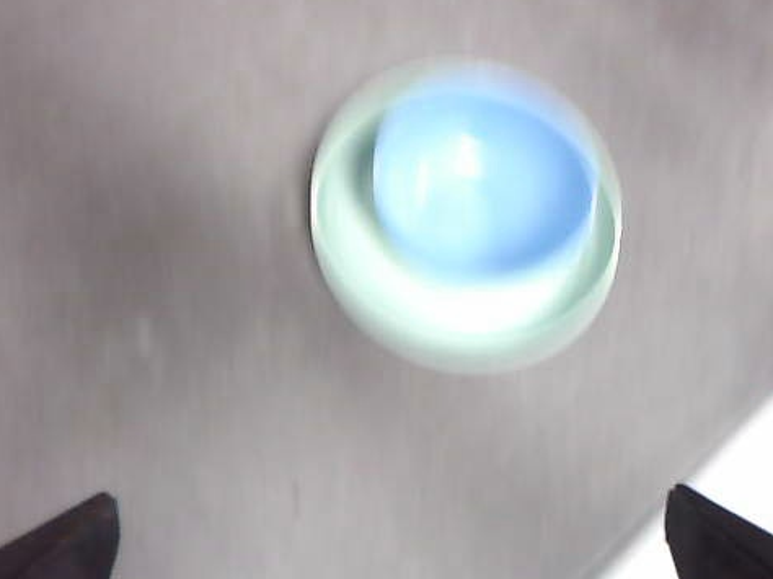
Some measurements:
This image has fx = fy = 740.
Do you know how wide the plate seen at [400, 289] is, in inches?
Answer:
8.3in
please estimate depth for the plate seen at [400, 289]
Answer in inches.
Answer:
18.3in
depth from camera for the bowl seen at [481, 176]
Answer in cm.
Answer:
49.0cm
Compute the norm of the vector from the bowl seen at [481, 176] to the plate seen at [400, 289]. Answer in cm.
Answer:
9.7cm
